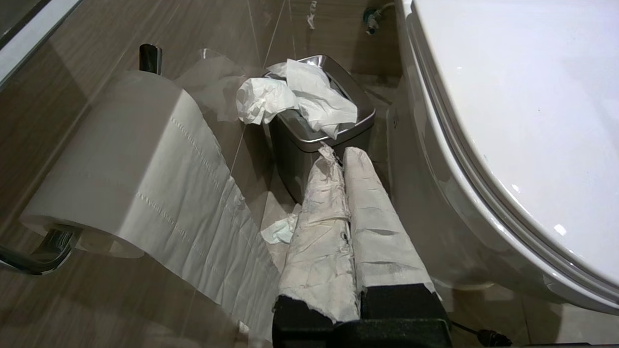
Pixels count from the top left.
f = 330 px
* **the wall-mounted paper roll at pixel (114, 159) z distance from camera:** 17.3 centimetres
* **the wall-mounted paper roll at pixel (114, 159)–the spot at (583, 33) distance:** 61.5 centimetres
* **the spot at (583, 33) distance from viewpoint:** 46.9 centimetres
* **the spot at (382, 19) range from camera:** 94.2 centimetres
